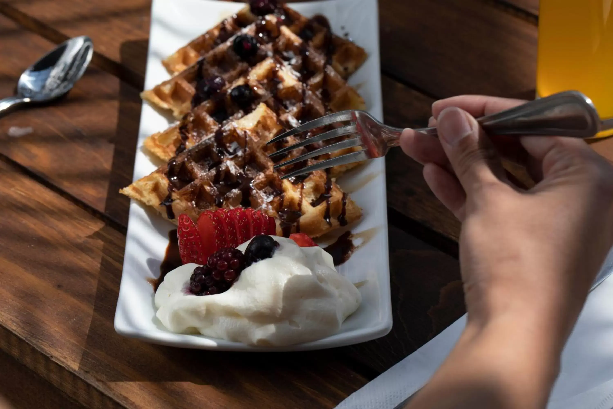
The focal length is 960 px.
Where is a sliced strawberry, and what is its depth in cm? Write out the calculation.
Pixel: (189, 241)
Edges: (182, 214), (195, 263)
Size in pixels = √((195 - 182)² + (263 - 214)²) = 51 px
Physical size ≈ 2.8 cm
Distance from the camera = focal length × physical size / size in pixels = 960 × 2.8 / 51 = 52.7 cm
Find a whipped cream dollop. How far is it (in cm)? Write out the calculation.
Pixel: (263, 300)
Edges: (157, 313), (357, 291)
Size in pixels = √((357 - 157)² + (313 - 291)²) = 201 px
Physical size ≈ 10.3 cm
Distance from the camera = focal length × physical size / size in pixels = 960 × 10.3 / 201 = 49.2 cm
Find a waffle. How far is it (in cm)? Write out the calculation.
Pixel: (245, 180)
Edges: (122, 189), (357, 206)
Size in pixels = √((357 - 122)² + (206 - 189)²) = 236 px
Physical size ≈ 14.1 cm
Distance from the camera = focal length × physical size / size in pixels = 960 × 14.1 / 236 = 57.4 cm
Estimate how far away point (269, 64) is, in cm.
62.6
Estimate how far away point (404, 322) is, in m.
0.540
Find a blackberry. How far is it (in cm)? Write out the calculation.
Pixel: (217, 272)
Edges: (192, 292), (243, 254)
Size in pixels = √((243 - 192)² + (292 - 254)²) = 64 px
Physical size ≈ 3.3 cm
Distance from the camera = focal length × physical size / size in pixels = 960 × 3.3 / 64 = 49.5 cm
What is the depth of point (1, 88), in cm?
65.6
